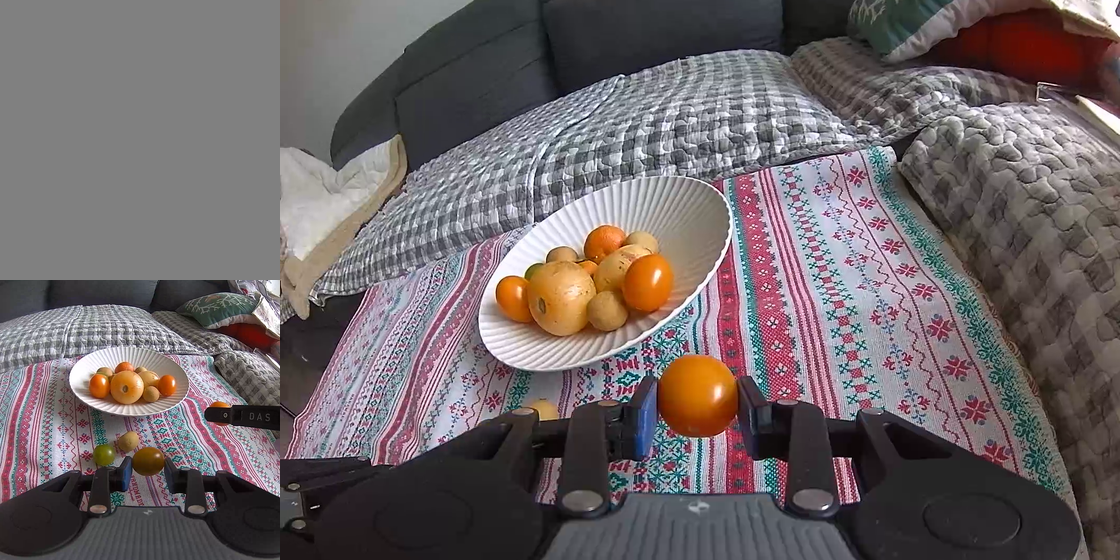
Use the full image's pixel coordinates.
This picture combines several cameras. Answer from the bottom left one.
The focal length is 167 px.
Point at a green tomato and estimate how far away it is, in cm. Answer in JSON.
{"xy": [103, 455], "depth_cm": 19.1}
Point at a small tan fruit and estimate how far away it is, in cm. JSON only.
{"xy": [128, 441], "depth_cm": 21.1}
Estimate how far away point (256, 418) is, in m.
0.10
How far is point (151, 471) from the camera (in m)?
0.14
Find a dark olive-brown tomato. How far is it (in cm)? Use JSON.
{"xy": [148, 461], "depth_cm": 14.5}
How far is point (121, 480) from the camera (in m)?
0.10
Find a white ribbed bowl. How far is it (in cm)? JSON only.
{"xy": [175, 365], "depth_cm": 32.1}
